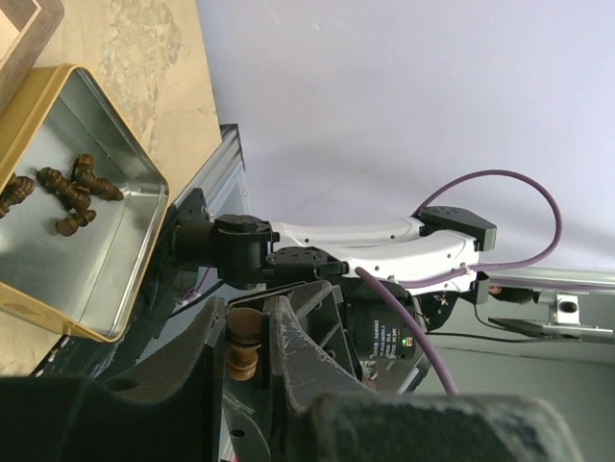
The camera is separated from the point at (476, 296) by forty-nine centimetres.
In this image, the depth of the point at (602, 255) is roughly seventy-nine centimetres.
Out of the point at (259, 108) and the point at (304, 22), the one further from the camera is the point at (259, 108).
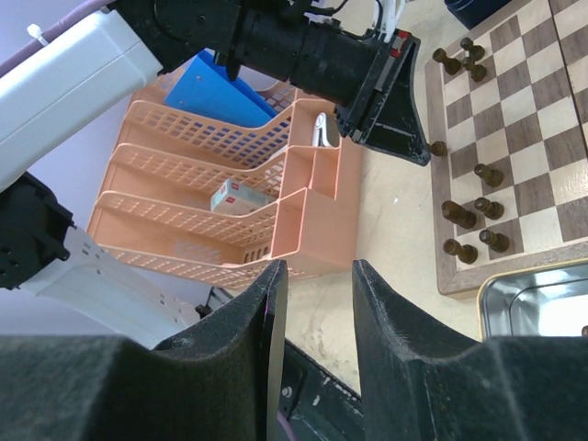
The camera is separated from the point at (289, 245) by fifty-three centimetres.
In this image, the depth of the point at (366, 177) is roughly fifty-four centimetres.
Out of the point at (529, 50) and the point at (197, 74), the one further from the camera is the point at (197, 74).
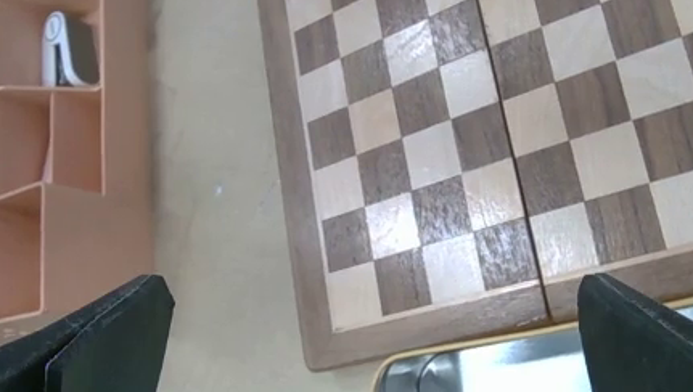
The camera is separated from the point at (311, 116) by forty-two centimetres.
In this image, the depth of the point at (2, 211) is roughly forty-eight centimetres.
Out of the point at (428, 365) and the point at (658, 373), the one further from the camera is the point at (428, 365).
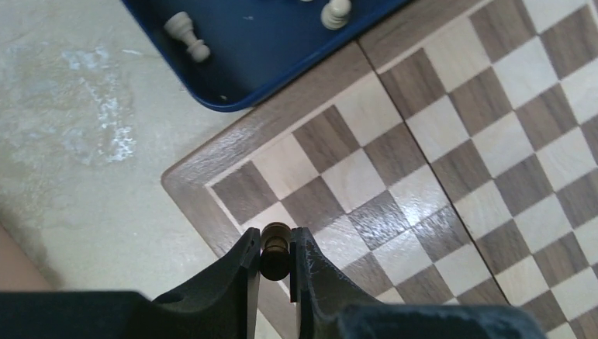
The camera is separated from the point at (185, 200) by twenty centimetres.
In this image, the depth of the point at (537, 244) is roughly twenty-one centimetres.
